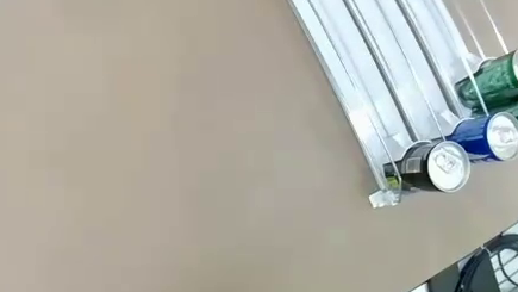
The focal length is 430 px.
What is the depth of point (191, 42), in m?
0.49
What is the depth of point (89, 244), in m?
0.48
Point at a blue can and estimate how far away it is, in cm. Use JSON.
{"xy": [490, 138], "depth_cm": 40.4}
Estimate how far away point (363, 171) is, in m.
0.53
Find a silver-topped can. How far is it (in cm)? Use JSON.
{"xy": [434, 166], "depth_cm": 41.3}
